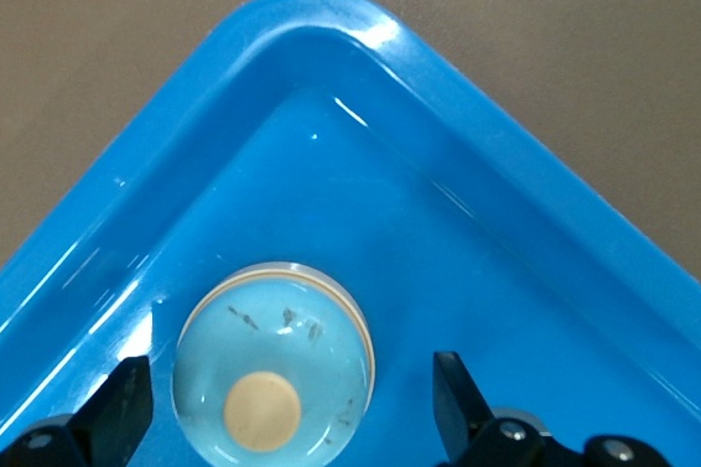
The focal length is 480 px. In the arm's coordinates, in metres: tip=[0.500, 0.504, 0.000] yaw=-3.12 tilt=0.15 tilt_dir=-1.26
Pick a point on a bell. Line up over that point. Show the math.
Bell: pixel (274, 384)
Spot straight below the gripper: (291, 362)
Error right in the image ≈ -0.001 m
Error up in the image ≈ 0.007 m (as if seen from straight overhead; perspective puts the point's pixel below the landing spot)
Image right, in the arm's axes = (cos(yaw), sin(yaw)) = (cos(-3.12), sin(-3.12)) = (-1.000, -0.022)
Image up, in the arm's axes = (-sin(yaw), cos(yaw)) = (0.022, -1.000)
Move = error right × image right + error up × image up = -0.001 × (-1.000, -0.022) + 0.007 × (0.022, -1.000) = (0.001, -0.007) m
New position = tip + move = (0.500, 0.504) + (0.001, -0.007) = (0.501, 0.497) m
Length of the move = √(0.001² + (-0.007)²) = 0.007 m
Lined up before moving (within 0.02 m)? 0.007 < 0.02, so yes
